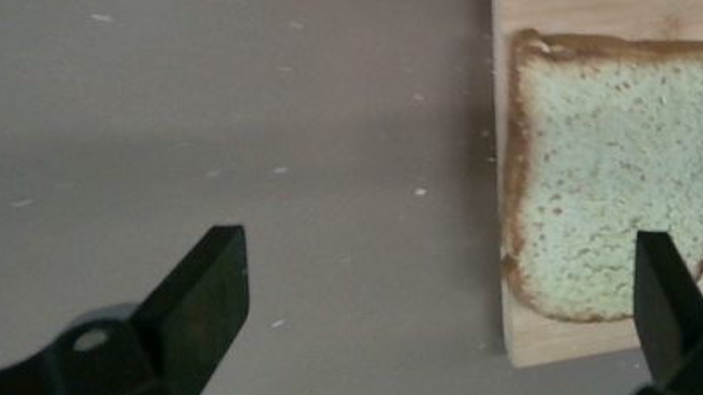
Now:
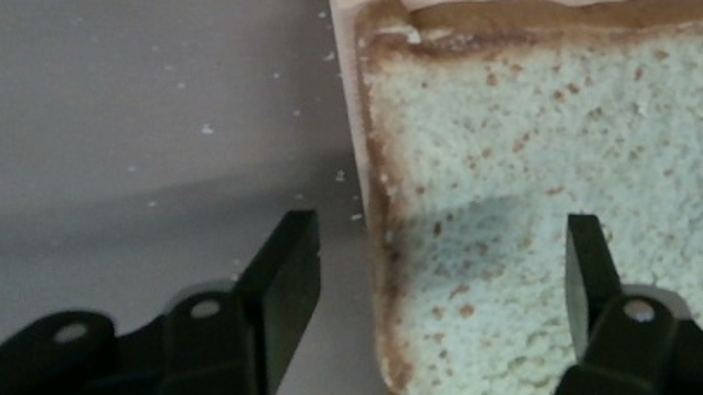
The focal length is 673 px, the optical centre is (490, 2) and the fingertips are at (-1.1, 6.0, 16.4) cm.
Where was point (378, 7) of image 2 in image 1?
[525, 32]
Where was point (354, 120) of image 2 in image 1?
[500, 96]
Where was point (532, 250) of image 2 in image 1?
[598, 179]
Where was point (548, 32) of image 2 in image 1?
[614, 52]
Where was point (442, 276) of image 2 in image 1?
[546, 187]
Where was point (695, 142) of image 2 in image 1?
[695, 125]
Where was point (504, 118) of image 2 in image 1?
[588, 98]
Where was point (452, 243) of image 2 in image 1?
[554, 167]
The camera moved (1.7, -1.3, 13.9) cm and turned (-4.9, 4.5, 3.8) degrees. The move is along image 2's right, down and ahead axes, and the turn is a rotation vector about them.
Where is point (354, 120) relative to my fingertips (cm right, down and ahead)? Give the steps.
In image 1: (500, 96)
Lens distortion: small
Without the rotation = (500, 96) rotated by (4.9, -4.5, -3.8) degrees = (451, 39)
Disparity in x = 451 − 354 = 97 px
Pixels from centre = 451 − 490 = -39 px
Depth = (focal length × move right − pixels from centre × move ahead) / disparity = (673 × 1.7 − (-39) × 13.9) / 97 = (1144.1 − (-542.1)) / 97 = 1686.2 / 97 = 17.4 cm
Right of the camera = (x − centre x) × depth / focal length = (354 − 490) × 17.4 / 673 = -3.5 cm
Down from the camera = (y − centre y) × depth / focal length = (120 − 2) × 17.4 / 673 = 3.1 cm
Offset = (right, down, depth) − fingertips = (-3.5, 3.1, 17.4) − (-1.1, 6.0, 16.4) = (-2.4, -2.9, 1.0) cm
Between the fingers? no
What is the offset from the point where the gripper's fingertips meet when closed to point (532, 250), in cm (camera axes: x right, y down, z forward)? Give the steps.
In image 1: (598, 179)
Lens distortion: small
Without the rotation = (598, 179) rotated by (4.9, -4.5, -3.8) degrees = (552, 112)
Disparity in y = 112 − 250 = -138 px
Pixels from centre = 112 − 2 = 110 px
Depth = (focal length × move down − pixels from centre × move ahead) / disparity = (673 × (-1.3) − 110 × 13.9) / (-138) = (-874.9 − 1529) / (-138) = -2403.9 / (-138) = 17.4 cm
Right of the camera = (x − centre x) × depth / focal length = (532 − 490) × 17.4 / 673 = 1.1 cm
Down from the camera = (y − centre y) × depth / focal length = (250 − 2) × 17.4 / 673 = 6.4 cm
Offset = (right, down, depth) − fingertips = (1.1, 6.4, 17.4) − (-1.1, 6.0, 16.4) = (2.2, 0.4, 1.0) cm
Between the fingers? maybe
